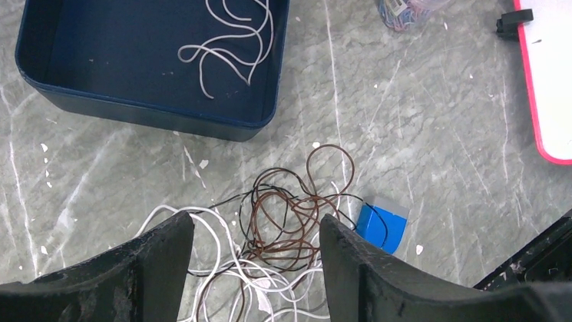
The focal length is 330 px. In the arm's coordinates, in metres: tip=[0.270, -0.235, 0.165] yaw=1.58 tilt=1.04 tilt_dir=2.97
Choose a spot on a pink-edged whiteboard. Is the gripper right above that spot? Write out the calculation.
Pink-edged whiteboard: at (557, 36)
Going straight down, the gripper lands at: (212, 218)
Error right in the picture ≈ 0.365 m
Error up in the picture ≈ 0.202 m
Picture right, in the arm's axes = (cos(yaw), sin(yaw)) = (cos(1.58), sin(1.58)) = (-0.009, 1.000)
Picture up, in the arm's axes = (-sin(yaw), cos(yaw)) = (-1.000, -0.009)
Move = error right × picture right + error up × picture up = 0.365 × (-0.009, 1.000) + 0.202 × (-1.000, -0.009) = (-0.205, 0.363) m
Target = tip + move = (0.270, -0.235) + (-0.205, 0.363) = (0.065, 0.128) m
Length of the move = √((-0.205)² + 0.363²) = 0.417 m
Lined up (within 0.02 m)? 0.417 ≥ 0.02, so no
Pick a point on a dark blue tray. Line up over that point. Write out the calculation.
Dark blue tray: at (100, 38)
Going straight down, the gripper lands at: (212, 218)
Error right in the picture ≈ -0.101 m
Error up in the picture ≈ 0.153 m
Picture right, in the arm's axes = (cos(yaw), sin(yaw)) = (cos(1.58), sin(1.58)) = (-0.009, 1.000)
Picture up, in the arm's axes = (-sin(yaw), cos(yaw)) = (-1.000, -0.009)
Move = error right × picture right + error up × picture up = -0.101 × (-0.009, 1.000) + 0.153 × (-1.000, -0.009) = (-0.152, -0.102) m
Target = tip + move = (0.270, -0.235) + (-0.152, -0.102) = (0.118, -0.337) m
Length of the move = √((-0.152)² + (-0.102)²) = 0.183 m
Lined up to begin with (within 0.02 m)? 0.183 ≥ 0.02, so no
